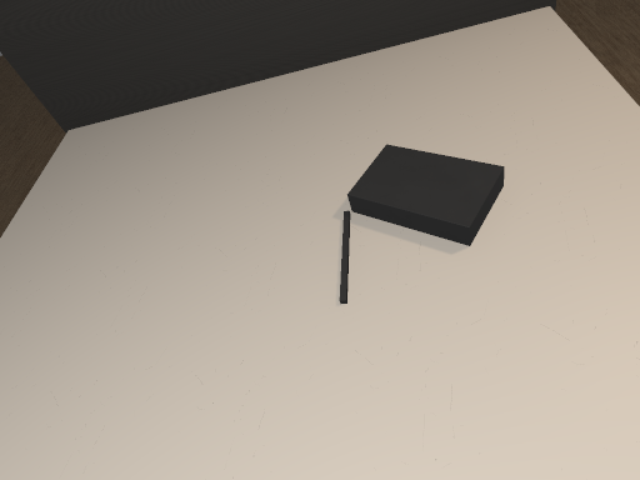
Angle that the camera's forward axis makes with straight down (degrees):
44
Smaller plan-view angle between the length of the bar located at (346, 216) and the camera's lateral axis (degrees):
86
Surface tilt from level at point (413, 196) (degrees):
0
